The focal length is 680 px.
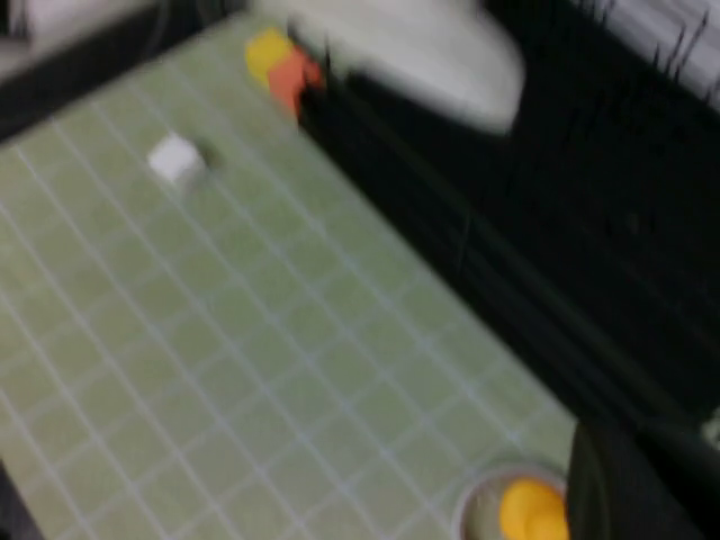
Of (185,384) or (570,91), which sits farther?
(570,91)

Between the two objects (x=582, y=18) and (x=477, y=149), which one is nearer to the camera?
(x=477, y=149)

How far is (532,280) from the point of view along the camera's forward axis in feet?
1.66

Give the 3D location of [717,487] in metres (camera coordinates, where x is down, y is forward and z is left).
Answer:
(0.027, 0.093, -0.049)

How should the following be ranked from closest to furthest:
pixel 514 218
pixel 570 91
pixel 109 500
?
pixel 109 500
pixel 514 218
pixel 570 91

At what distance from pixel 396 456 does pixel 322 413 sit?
0.205ft

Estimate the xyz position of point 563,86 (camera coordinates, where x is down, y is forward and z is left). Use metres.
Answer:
(-0.174, 0.598, -0.179)

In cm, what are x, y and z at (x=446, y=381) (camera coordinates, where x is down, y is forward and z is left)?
(7.3, 51.4, -6.7)

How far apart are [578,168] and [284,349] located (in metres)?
0.28

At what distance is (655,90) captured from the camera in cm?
59.3

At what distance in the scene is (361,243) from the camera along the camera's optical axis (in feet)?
1.83

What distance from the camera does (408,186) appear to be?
546 millimetres

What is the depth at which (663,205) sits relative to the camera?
0.55 metres

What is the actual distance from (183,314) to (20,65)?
0.34 meters

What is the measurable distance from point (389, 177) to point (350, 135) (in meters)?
0.05

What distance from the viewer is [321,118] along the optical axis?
579 mm

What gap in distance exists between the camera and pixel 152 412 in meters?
0.51

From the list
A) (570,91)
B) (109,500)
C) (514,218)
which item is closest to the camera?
(109,500)

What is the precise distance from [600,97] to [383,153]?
0.20m

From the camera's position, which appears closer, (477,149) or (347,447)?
(347,447)

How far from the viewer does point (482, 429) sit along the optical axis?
0.50 meters

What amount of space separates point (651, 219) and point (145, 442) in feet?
1.40

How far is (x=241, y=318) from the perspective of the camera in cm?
53.7
